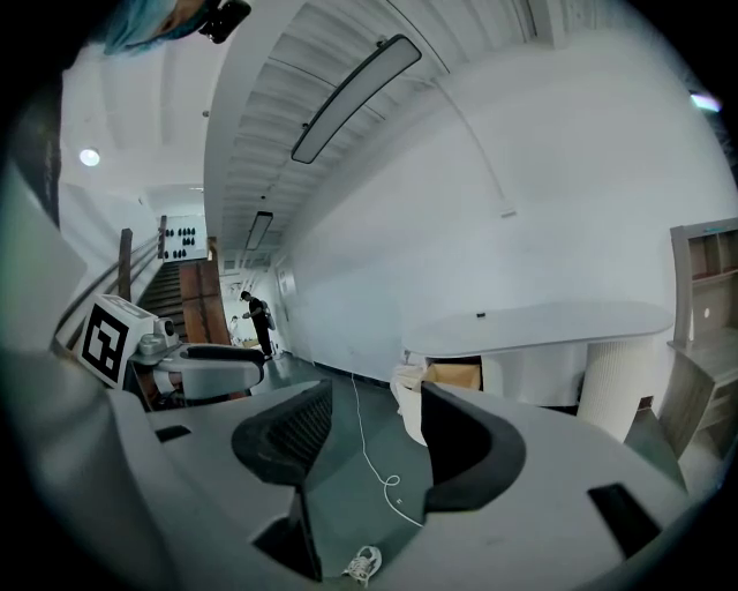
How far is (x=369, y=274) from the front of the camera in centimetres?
166.2

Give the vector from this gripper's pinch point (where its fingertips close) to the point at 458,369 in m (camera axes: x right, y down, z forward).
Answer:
(0.400, 0.285, 0.585)

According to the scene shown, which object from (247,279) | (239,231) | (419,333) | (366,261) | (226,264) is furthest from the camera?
(247,279)

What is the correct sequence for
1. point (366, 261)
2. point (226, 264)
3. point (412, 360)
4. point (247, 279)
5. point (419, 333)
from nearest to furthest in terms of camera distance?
point (419, 333)
point (412, 360)
point (366, 261)
point (226, 264)
point (247, 279)

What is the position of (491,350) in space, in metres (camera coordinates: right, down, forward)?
(0.403, 0.185, 0.493)

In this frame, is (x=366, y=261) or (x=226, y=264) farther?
(x=226, y=264)

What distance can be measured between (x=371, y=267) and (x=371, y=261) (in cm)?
5.5

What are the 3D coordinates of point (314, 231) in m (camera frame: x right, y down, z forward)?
(-0.820, -0.922, 2.394)

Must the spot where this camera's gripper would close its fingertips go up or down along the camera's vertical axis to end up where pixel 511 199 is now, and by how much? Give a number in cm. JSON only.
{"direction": "up", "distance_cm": 60.5}

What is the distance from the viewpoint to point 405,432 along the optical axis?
1.03 m

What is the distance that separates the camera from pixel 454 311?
1.12 meters

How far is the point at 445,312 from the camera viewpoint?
1165 mm

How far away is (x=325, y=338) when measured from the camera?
251.5cm

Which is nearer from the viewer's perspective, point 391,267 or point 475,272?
point 475,272

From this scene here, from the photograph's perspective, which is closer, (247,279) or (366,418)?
(366,418)

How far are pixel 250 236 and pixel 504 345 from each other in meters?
3.49

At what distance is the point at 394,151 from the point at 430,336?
4.985 ft

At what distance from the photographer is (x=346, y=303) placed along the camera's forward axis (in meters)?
2.00

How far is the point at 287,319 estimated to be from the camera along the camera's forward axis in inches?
148.60

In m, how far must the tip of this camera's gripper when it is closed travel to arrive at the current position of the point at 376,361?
1.77

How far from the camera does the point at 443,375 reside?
74.0 centimetres

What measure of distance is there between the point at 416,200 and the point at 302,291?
2400 millimetres

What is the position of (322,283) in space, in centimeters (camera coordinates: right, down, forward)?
(-67.0, -15.4, 237.2)

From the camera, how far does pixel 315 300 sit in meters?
2.60

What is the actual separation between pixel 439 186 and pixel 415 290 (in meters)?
0.79

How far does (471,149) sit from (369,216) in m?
1.00

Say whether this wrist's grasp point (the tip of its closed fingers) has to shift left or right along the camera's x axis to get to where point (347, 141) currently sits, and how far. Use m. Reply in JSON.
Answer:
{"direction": "left", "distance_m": 0.242}
